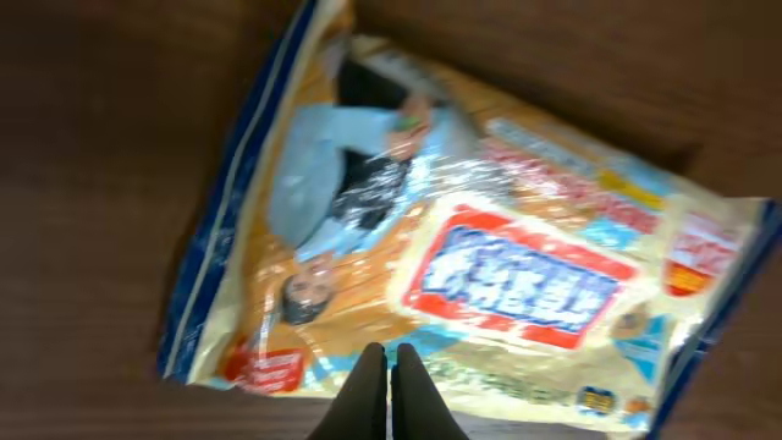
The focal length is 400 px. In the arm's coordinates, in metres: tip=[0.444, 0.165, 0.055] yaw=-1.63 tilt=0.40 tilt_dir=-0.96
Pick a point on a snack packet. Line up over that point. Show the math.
Snack packet: at (490, 269)
Going straight down, the gripper lands at: (354, 309)
Error right in the image ≈ 0.047 m
Error up in the image ≈ 0.010 m
Image right, in the arm's axes = (cos(yaw), sin(yaw)) = (cos(-1.63), sin(-1.63)) = (-0.059, -0.998)
Image up, in the arm's axes = (-sin(yaw), cos(yaw)) = (0.998, -0.059)
Move = error right · image right + error up · image up = 0.047 · (-0.059, -0.998) + 0.010 · (0.998, -0.059) = (0.007, -0.047) m
Goal = tip + move = (0.444, 0.165) + (0.007, -0.047) = (0.451, 0.118) m
Length of the move = √(0.007² + (-0.047)²) = 0.048 m
Lined up before the move (within 0.02 m)? 0.048 ≥ 0.02, so no
